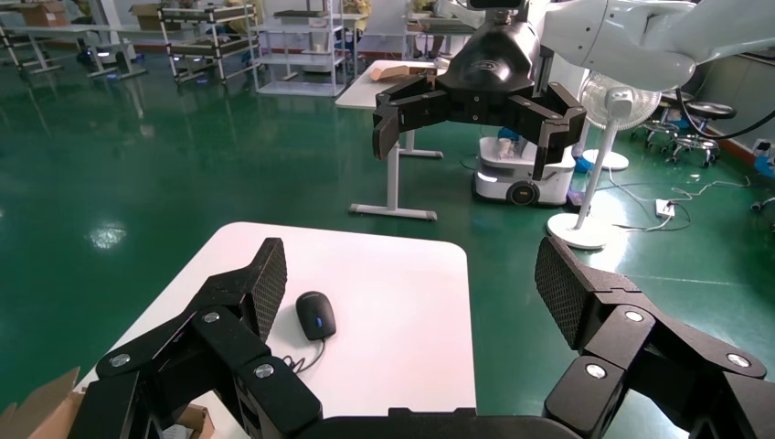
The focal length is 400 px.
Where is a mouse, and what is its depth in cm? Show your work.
Pixel: (313, 305)
Opposite edges: (308, 291), (323, 338)
Apparent span = √((323 - 308)² + (338 - 291)²) = 49 px
Actual span ≈ 8.0 cm
Distance = focal length × actual span / apparent span = 400 × 8.0 / 49 = 65.3 cm
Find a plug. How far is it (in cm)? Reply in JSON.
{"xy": [665, 209], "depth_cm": 225.0}
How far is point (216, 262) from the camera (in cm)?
80.8
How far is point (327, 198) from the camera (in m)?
2.264
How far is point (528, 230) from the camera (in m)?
2.063
